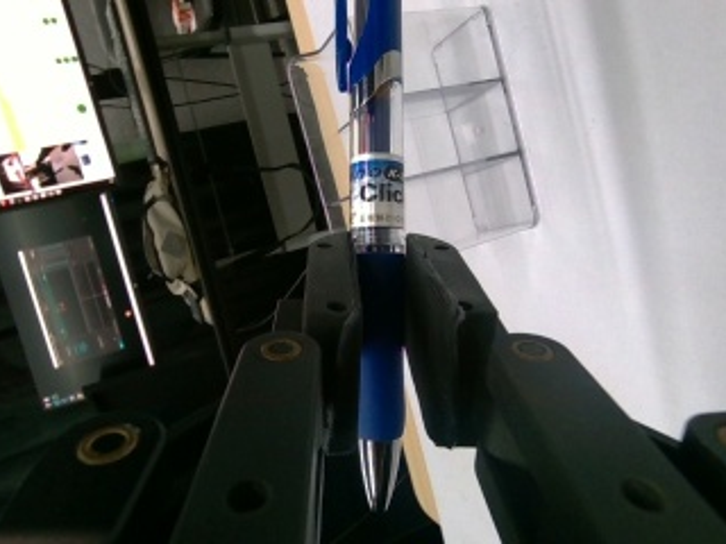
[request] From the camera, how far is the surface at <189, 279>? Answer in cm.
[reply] Roughly 107.2 centimetres from the viewpoint.
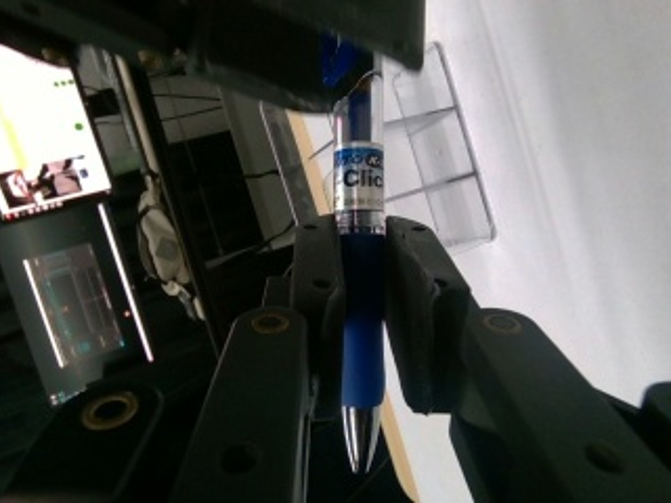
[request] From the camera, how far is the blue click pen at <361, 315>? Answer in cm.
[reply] Roughly 9.9 centimetres from the viewpoint.
